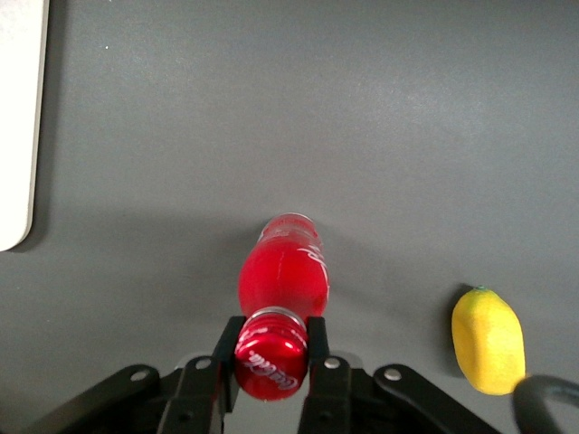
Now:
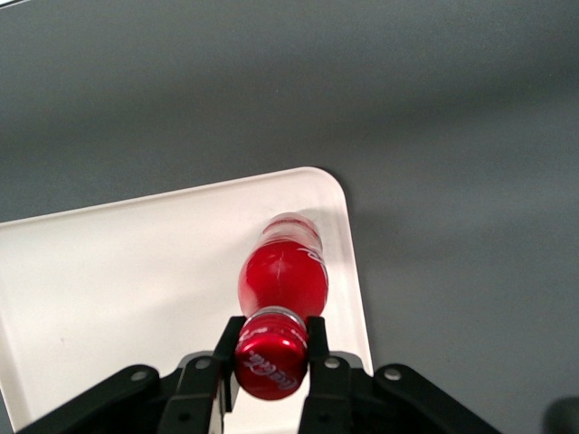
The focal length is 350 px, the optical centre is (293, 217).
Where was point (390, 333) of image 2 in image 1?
[66, 160]
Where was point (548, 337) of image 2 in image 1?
[230, 231]
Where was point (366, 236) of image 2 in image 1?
[70, 37]
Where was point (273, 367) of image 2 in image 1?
moved
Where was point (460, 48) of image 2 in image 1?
out of view
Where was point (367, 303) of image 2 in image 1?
[51, 116]
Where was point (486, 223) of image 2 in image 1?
[202, 75]
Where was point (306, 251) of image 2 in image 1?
moved
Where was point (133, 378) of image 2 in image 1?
on the gripper
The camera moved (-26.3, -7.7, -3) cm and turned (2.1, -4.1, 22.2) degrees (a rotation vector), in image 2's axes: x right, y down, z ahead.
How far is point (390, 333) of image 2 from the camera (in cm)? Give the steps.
Same point in image 1: (66, 160)
Lens distortion: small
With the camera's turn undone = (66, 160) rotated by (-2.1, 4.1, -22.2) degrees = (98, 256)
Parallax in x = 98 − 390 = -292 px
Pixels from centre = 98 − 293 = -195 px
Depth = (focal length × move right − pixels from centre × move ahead) / parallax = (350 × (-26.3) − (-195) × (-3)) / (-292) = (-9205 − 585) / (-292) = -9790 / (-292) = 33.5 cm
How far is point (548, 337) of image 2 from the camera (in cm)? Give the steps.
Same point in image 1: (230, 231)
Lens distortion: small
With the camera's turn undone = (230, 231) rotated by (-2.1, 4.1, -22.2) degrees = (267, 261)
Parallax in x = 267 − 548 = -281 px
Pixels from centre = 267 − 293 = -26 px
Depth = (focal length × move right − pixels from centre × move ahead) / parallax = (350 × (-26.3) − (-26) × (-3)) / (-281) = (-9205 − 78) / (-281) = -9283 / (-281) = 33.0 cm
